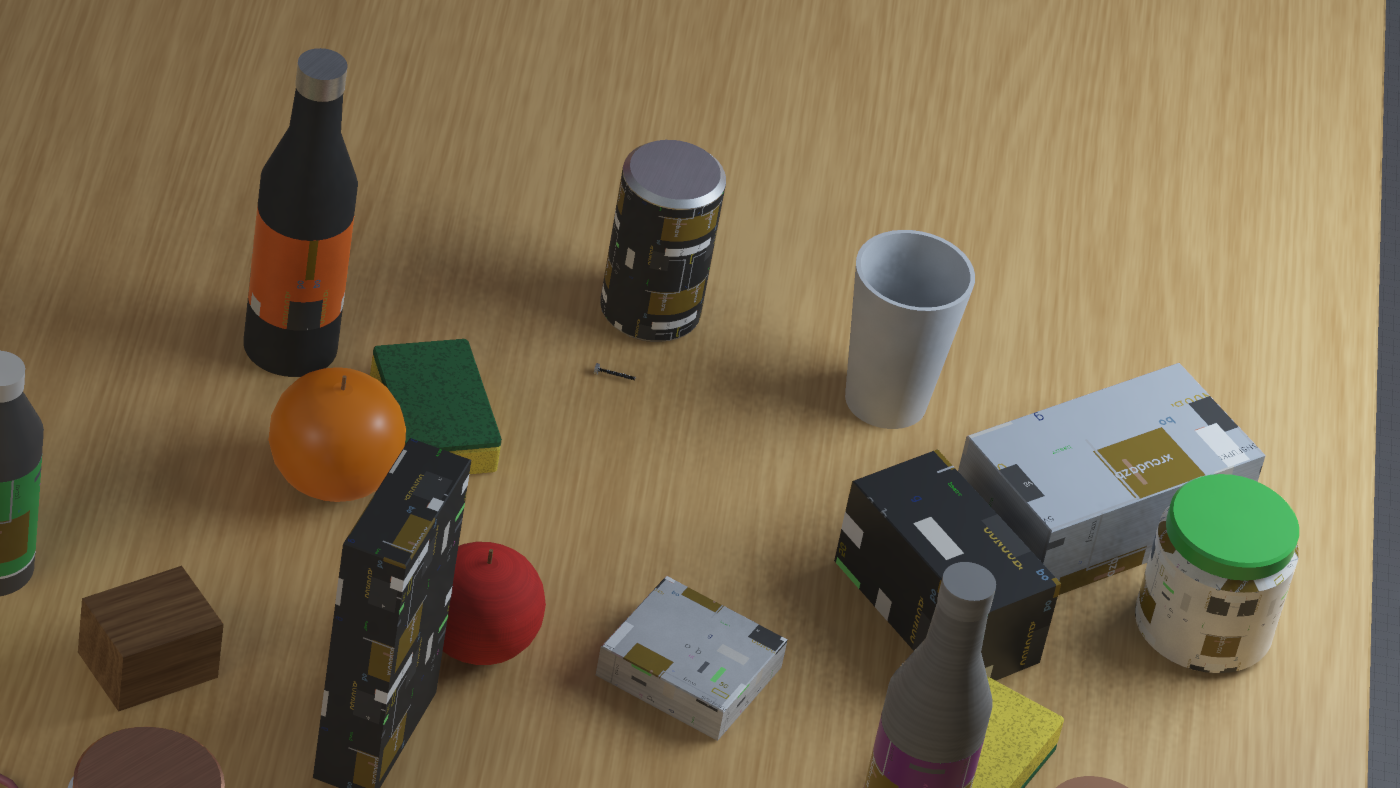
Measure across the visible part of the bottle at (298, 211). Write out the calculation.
Physical span ~ 5.9 cm
Edges: (257, 207), (353, 217)
Span in the image = sqrt((353 - 257)**2 + (217 - 207)**2) = 97 px
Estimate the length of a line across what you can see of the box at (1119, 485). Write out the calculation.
Physical span ~ 11.1 cm
Edges: (1086, 395), (1147, 561)
Span in the image = sqrt((1147 - 1086)**2 + (561 - 395)**2) = 177 px
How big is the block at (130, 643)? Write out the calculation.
Physical span ~ 8.5 cm
Edges: (83, 660), (216, 615)
Span in the image = sqrt((216 - 83)**2 + (660 - 615)**2) = 140 px
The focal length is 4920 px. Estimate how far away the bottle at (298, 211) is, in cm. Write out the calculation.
Distance from the camera = focal length * physical span / span in the image = 4920 * 5.9 / 97 = 299.3 cm
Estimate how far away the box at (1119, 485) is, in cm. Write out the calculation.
Distance from the camera = focal length * physical span / span in the image = 4920 * 11.1 / 177 = 308.5 cm
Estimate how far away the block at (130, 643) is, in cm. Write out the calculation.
Distance from the camera = focal length * physical span / span in the image = 4920 * 8.5 / 140 = 298.7 cm
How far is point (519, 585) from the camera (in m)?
2.903
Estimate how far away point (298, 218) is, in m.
3.009
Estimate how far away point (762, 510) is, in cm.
307.0
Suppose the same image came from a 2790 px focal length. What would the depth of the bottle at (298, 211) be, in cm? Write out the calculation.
Distance from the camera = focal length * physical span / span in the image = 2790 * 5.9 / 97 = 169.7 cm
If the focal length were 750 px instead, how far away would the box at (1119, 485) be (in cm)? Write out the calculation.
Distance from the camera = focal length * physical span / span in the image = 750 * 11.1 / 177 = 47.0 cm
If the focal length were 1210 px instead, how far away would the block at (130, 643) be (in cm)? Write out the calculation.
Distance from the camera = focal length * physical span / span in the image = 1210 * 8.5 / 140 = 73.5 cm
